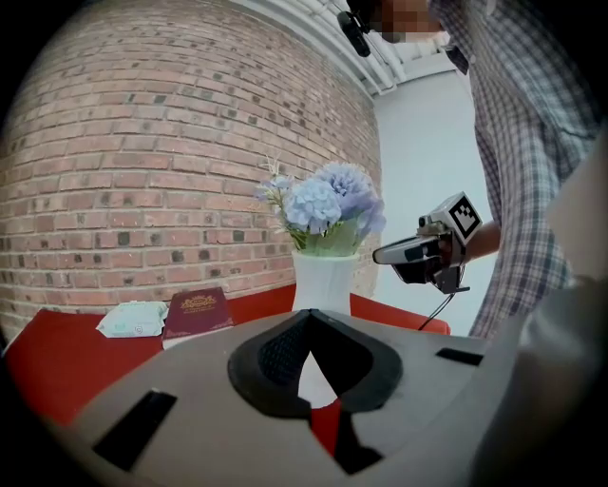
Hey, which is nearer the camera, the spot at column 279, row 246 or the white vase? white vase
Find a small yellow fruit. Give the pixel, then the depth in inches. No small yellow fruit in this image.
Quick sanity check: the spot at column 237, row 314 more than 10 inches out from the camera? Yes.
